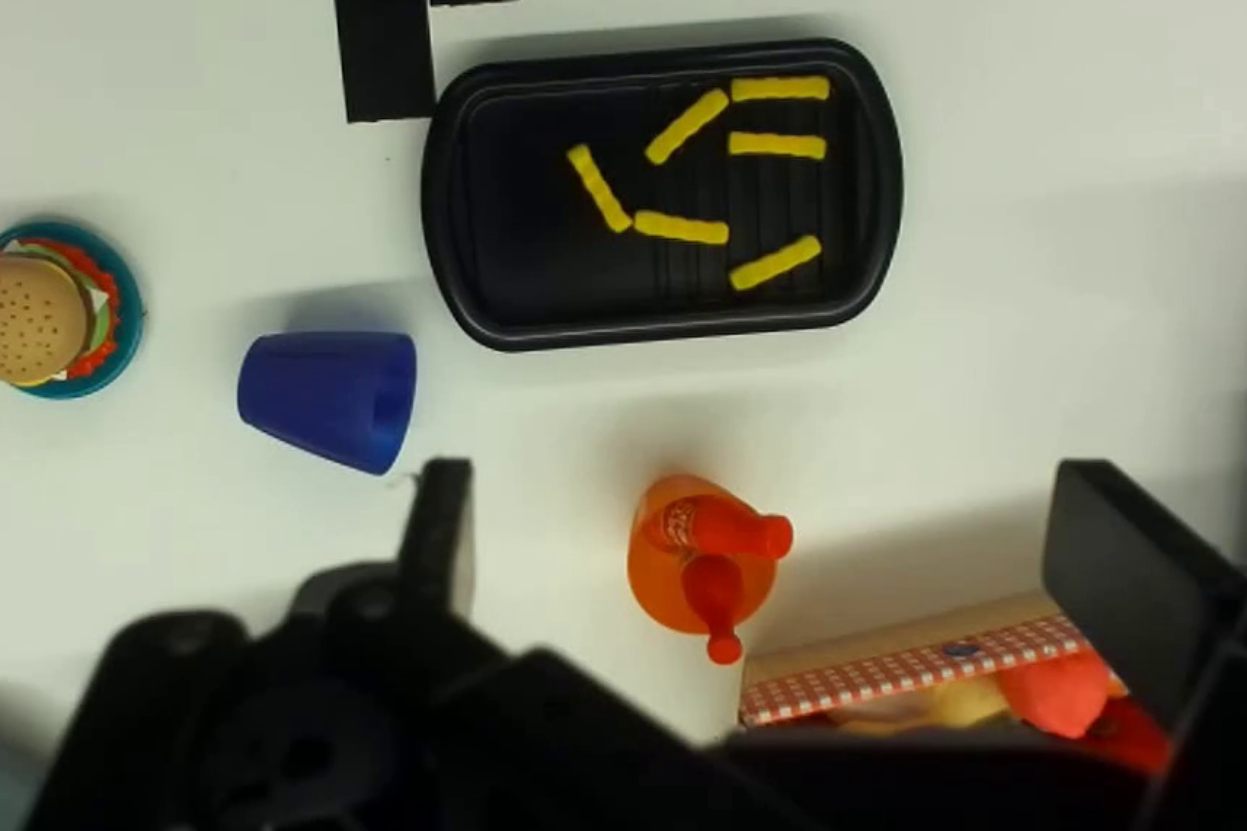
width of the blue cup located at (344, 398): 6.5 cm
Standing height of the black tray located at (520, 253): 2.8 cm
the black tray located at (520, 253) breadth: 15.2 cm
